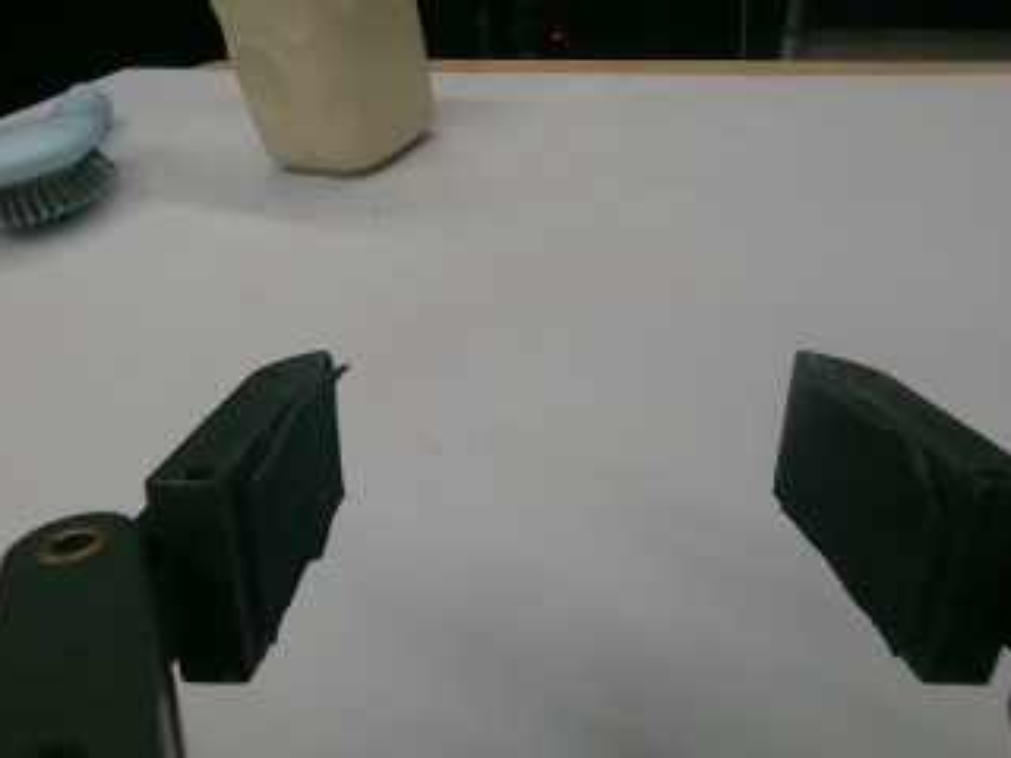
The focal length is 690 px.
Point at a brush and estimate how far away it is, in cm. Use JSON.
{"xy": [33, 168], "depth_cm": 33.2}
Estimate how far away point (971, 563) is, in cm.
7.0
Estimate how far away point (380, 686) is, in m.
0.14
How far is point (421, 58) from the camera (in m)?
0.36
